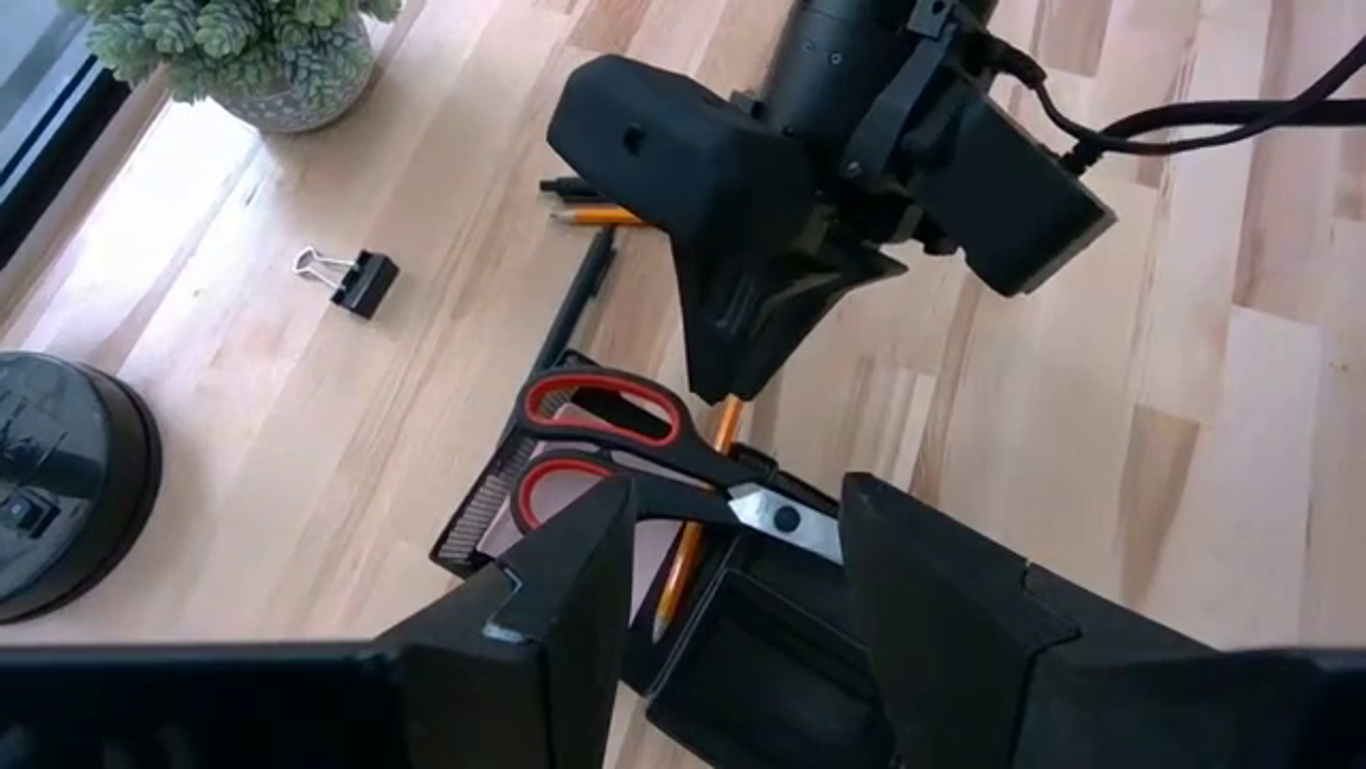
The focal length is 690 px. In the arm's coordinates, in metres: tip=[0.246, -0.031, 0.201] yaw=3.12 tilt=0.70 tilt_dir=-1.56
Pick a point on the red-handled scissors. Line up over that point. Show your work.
Red-handled scissors: pixel (671, 447)
Going straight down, the gripper lands at: (726, 592)
Gap right in the image ≈ -0.022 m
Gap up in the image ≈ 0.054 m
Image right, in the arm's axes = (cos(yaw), sin(yaw)) = (cos(3.12), sin(3.12)) = (-1.000, 0.022)
Image up, in the arm's axes = (-sin(yaw), cos(yaw)) = (-0.022, -1.000)
Move = gap right × image right + gap up × image up = -0.022 × (-1.000, 0.022) + 0.054 × (-0.022, -1.000) = (0.021, -0.054) m
Target = tip + move = (0.246, -0.031) + (0.021, -0.054) = (0.267, -0.085) m
Distance to move = √(0.021² + (-0.054)²) = 0.058 m
Lined up before moving (within 0.02 m)? 0.058 ≥ 0.02, so no
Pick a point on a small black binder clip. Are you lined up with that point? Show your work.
Small black binder clip: pixel (363, 287)
Going straight down, the gripper lands at: (726, 592)
Gap right in the image ≈ -0.182 m
Gap up in the image ≈ 0.149 m
Image right, in the arm's axes = (cos(yaw), sin(yaw)) = (cos(3.12), sin(3.12)) = (-1.000, 0.022)
Image up, in the arm's axes = (-sin(yaw), cos(yaw)) = (-0.022, -1.000)
Move = gap right × image right + gap up × image up = -0.182 × (-1.000, 0.022) + 0.149 × (-0.022, -1.000) = (0.179, -0.153) m
Target = tip + move = (0.246, -0.031) + (0.179, -0.153) = (0.425, -0.184) m
Distance to move = √(0.179² + (-0.153)²) = 0.235 m
Lined up (within 0.02 m)? 0.235 ≥ 0.02, so no
